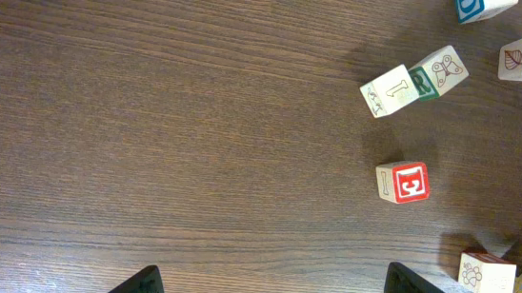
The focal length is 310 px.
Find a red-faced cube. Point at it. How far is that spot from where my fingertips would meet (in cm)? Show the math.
Where the fingertips would meet: pixel (273, 281), depth ≈ 9.5 cm
Red-faced cube: pixel (403, 182), depth ≈ 25.0 cm
Forward = object depth − fingertip depth = 25.0 − 9.5 = 15.5 cm
Right of the fingertips ≈ 10.4 cm
Down from the fingertips ≈ -2.5 cm
Total distance = √(forward² + right² + down²) = √(15.5² + 10.4² + (-2.5)²) = 18.8 cm
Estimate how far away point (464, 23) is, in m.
0.275
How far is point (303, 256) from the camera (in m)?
0.278
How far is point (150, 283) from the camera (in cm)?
8.6
